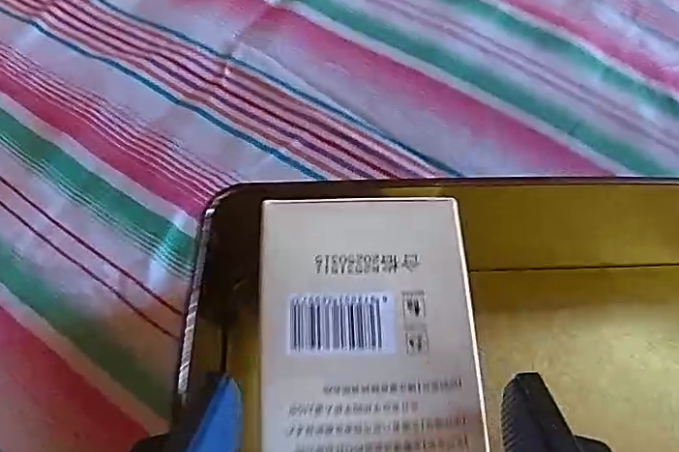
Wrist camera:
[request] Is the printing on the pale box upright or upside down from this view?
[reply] The printing on the box appears upside down.
[request] How much jaw opening does the barcode @ <341, 324> require?
[reply] 0.014 metres
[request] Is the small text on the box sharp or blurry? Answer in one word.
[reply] Blurry
[request] What is the maximum extent of the barcode @ <341, 324>?
[reply] 0.024 metres
[request] Estimate how far from the lens the striped cloth @ <95, 34> is.
[reply] 0.255 metres
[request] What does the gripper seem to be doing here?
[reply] It seems to be picking up a pale box from a gold-lined container or placing it there.
